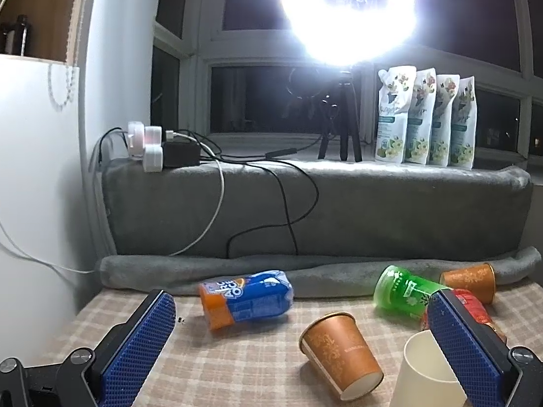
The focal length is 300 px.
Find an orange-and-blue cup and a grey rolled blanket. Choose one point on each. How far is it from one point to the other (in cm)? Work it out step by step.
Orange-and-blue cup: pixel (247, 297), depth ≈ 37.8 cm
Grey rolled blanket: pixel (316, 271), depth ≈ 47.0 cm
Gap in the image plane ≈ 9.6 cm
Depth gap = 47.0 - 37.8 = 9.2 cm
Straight-line distance = sqrt(gap in the image plane^2 + depth gap^2) = sqrt(9.6^2 + 9.2^2) = 13.3 cm
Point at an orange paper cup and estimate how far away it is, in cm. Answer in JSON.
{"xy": [341, 355], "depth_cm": 27.6}
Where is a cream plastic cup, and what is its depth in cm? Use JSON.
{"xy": [425, 388], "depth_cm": 19.2}
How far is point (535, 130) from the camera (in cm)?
124.4
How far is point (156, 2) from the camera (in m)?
0.625
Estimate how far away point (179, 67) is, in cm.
104.5
